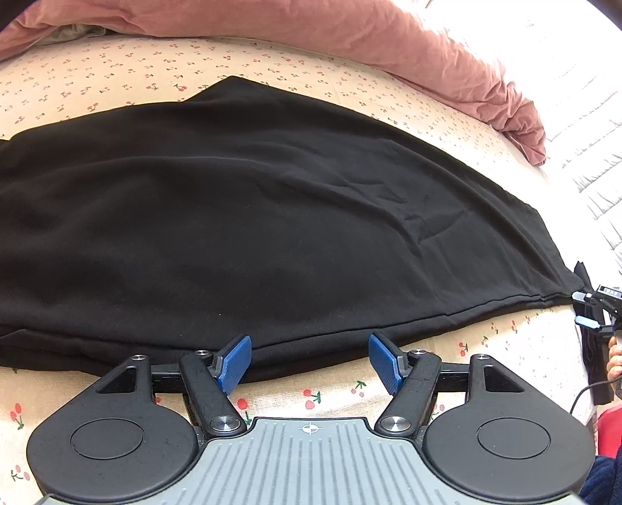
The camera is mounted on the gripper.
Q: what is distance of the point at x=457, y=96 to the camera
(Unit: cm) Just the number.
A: 57.6
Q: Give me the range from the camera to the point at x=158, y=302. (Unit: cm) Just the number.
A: 14.9
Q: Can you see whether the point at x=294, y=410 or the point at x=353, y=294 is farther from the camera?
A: point at x=353, y=294
